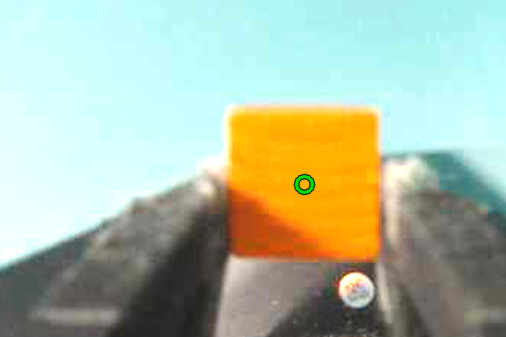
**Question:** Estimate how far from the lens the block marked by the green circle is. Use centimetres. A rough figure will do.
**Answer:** 15

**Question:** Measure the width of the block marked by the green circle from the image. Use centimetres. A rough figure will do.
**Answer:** 2

